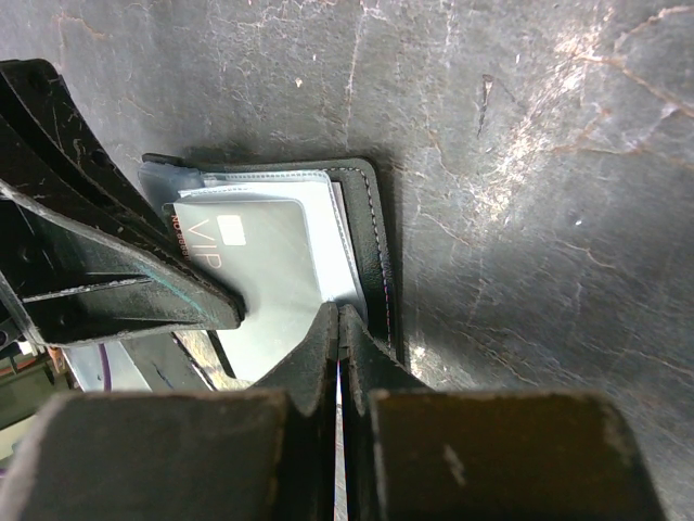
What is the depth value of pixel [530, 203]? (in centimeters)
9.6
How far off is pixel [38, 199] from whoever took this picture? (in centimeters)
13.8
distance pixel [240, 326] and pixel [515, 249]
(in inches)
4.1
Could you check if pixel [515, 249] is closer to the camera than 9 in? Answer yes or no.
Yes
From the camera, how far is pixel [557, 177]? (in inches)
3.6
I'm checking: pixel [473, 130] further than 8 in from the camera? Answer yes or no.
No
